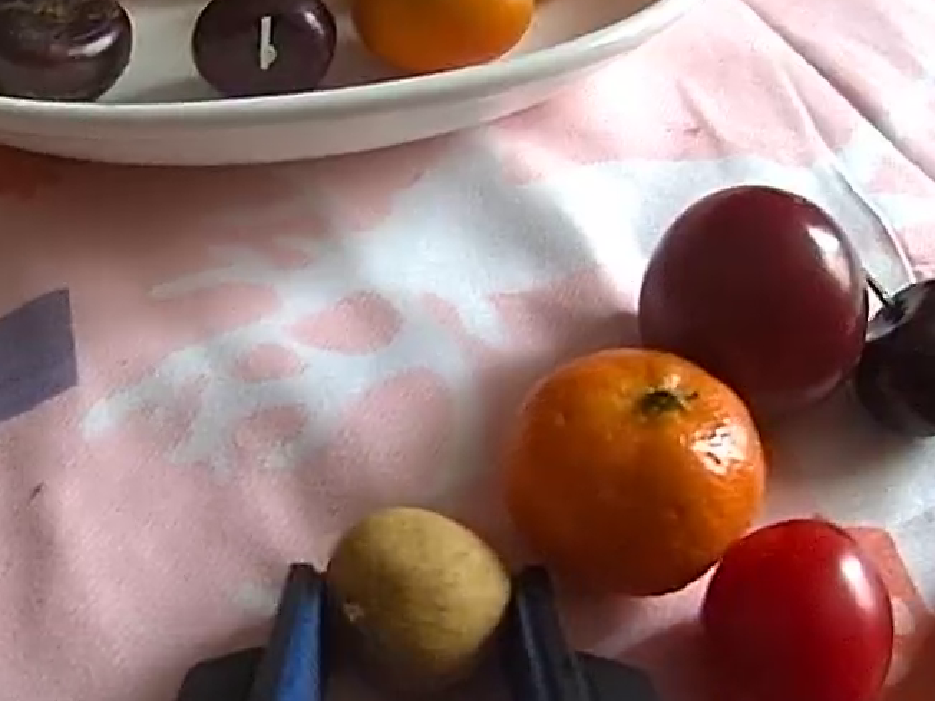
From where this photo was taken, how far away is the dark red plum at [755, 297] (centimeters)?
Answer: 13 centimeters
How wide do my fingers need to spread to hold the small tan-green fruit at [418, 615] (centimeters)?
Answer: 2 centimeters
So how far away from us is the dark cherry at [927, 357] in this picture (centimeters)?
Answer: 13 centimeters
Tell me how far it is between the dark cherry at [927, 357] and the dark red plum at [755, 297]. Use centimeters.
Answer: 4 centimeters
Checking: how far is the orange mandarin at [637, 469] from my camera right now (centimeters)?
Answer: 11 centimeters
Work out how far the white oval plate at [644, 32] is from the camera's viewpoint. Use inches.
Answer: 7 inches
